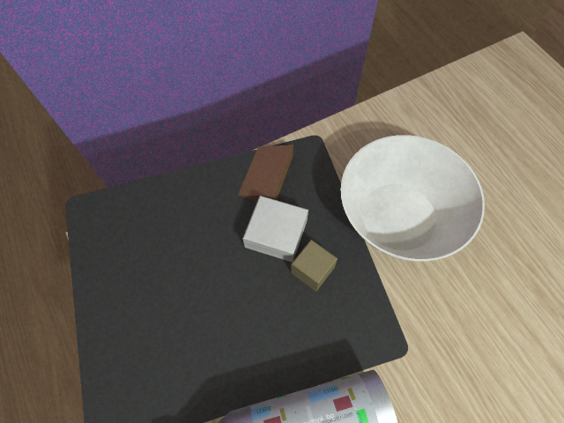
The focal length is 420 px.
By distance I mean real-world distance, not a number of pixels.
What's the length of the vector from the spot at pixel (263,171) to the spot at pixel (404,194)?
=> 6.7 inches.
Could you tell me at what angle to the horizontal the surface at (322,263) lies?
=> 0°.
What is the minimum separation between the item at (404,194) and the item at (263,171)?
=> 3.0 inches.
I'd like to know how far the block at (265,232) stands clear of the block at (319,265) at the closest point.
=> 0.2 inches.
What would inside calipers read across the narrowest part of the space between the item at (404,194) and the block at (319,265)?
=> 1.3 inches.
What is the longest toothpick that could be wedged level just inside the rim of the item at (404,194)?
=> 5.7 inches.
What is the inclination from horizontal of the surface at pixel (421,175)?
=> 58°.
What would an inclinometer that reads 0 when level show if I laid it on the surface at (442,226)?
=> 57°.
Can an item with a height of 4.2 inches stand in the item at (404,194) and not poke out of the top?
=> No.
